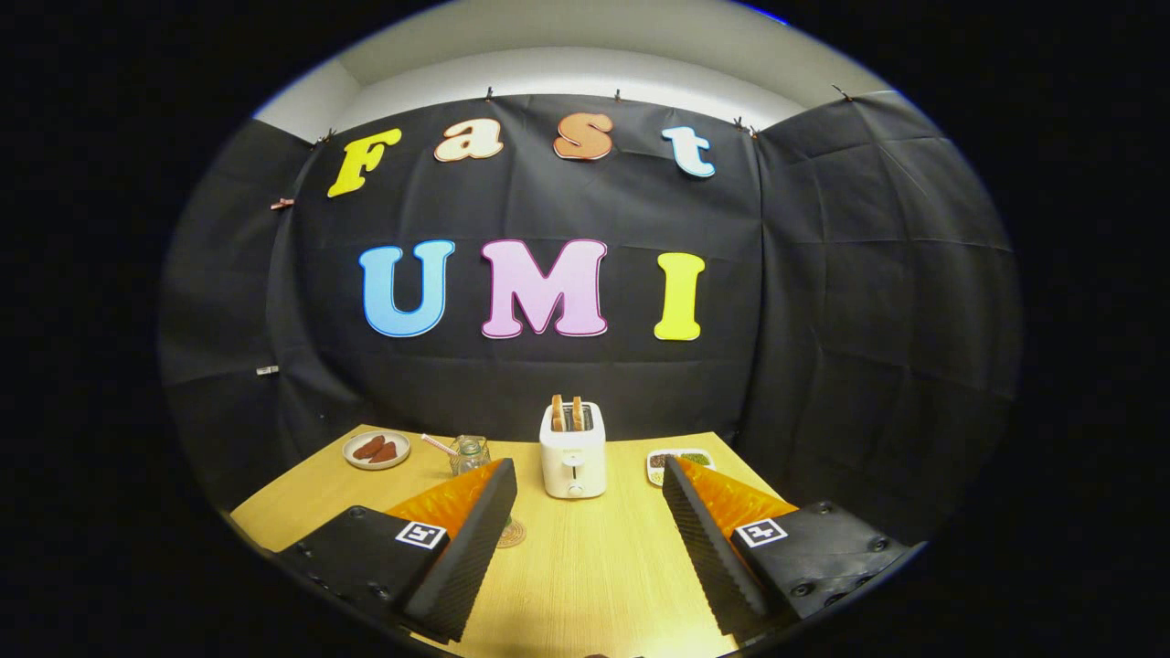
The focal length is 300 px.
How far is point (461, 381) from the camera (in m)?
0.791
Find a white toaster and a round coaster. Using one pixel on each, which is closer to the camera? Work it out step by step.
White toaster: pixel (570, 449), depth ≈ 49.1 cm
Round coaster: pixel (514, 535), depth ≈ 39.0 cm
Comparison: 39.0 < 49.1
Answer: round coaster
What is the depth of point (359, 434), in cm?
63.1
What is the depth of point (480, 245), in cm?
76.9
